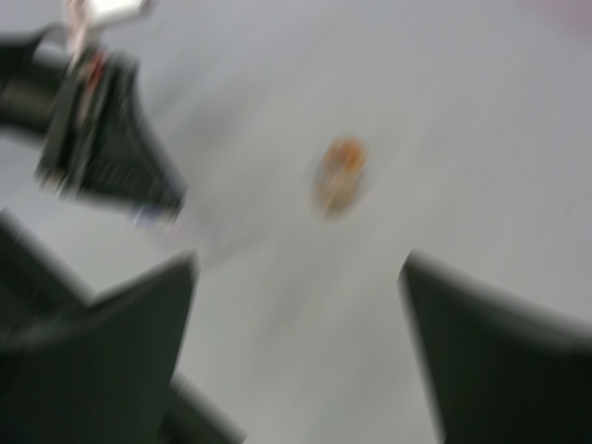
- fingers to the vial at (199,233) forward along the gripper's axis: 17 cm.
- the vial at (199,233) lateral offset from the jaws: 11 cm left.
